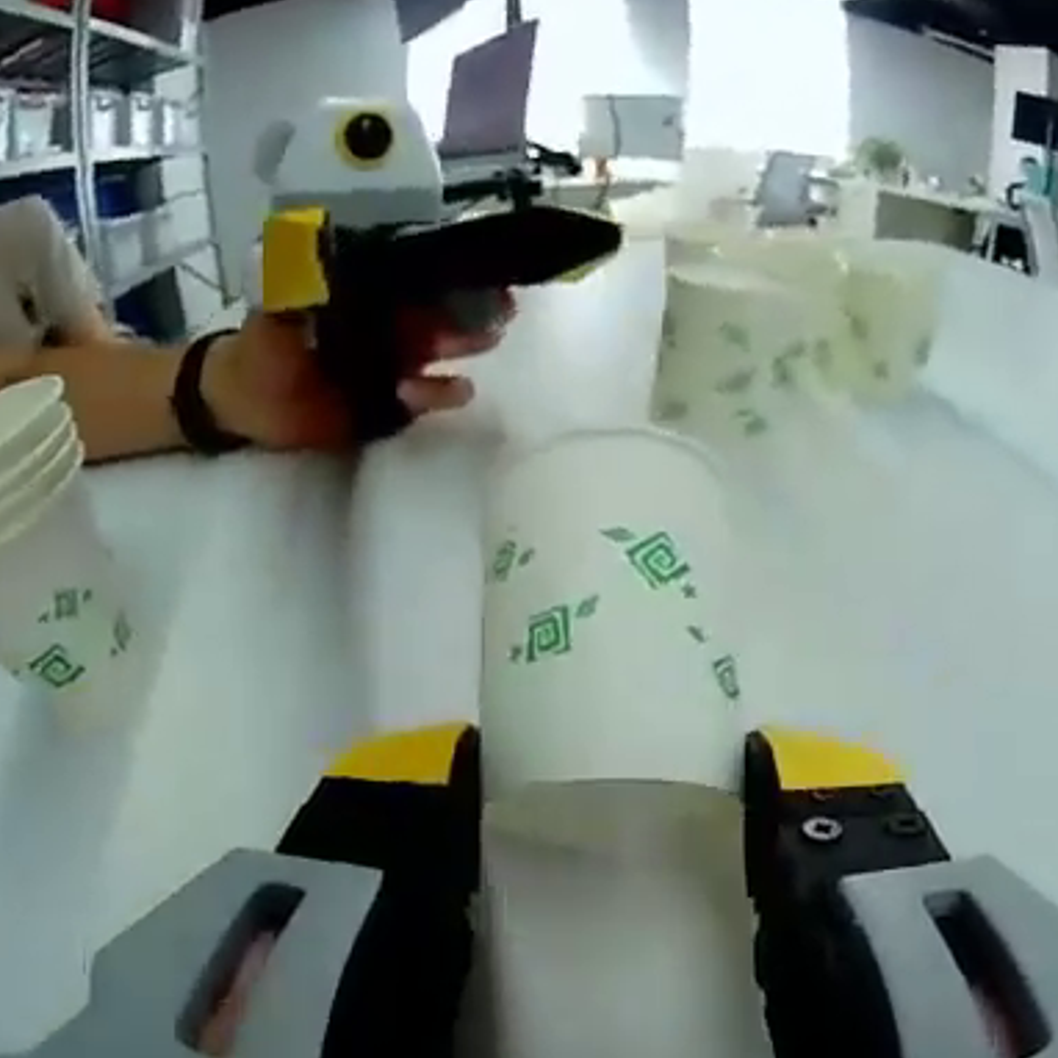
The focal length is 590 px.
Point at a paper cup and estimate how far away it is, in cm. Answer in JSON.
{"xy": [607, 641], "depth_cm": 10.5}
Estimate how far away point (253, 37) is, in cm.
303.6
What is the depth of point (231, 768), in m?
0.132
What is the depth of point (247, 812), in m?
0.120
